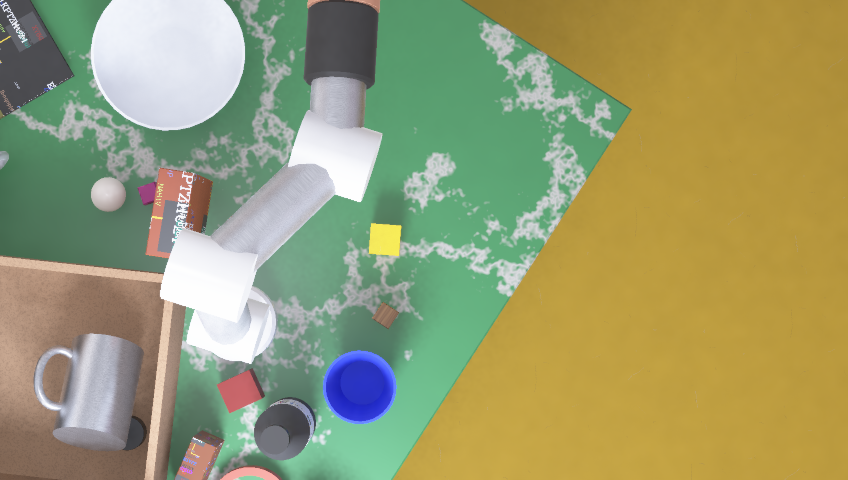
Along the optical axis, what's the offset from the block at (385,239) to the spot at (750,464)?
0.65 m.
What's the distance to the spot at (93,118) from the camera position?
2.21 m.
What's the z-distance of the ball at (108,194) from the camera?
2.17 m.
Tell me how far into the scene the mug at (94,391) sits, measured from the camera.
2.10 m.
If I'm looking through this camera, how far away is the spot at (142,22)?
2.20 m.
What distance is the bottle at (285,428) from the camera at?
1.98 m.
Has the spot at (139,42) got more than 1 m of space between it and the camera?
Yes.
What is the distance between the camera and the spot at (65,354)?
2.13 m.
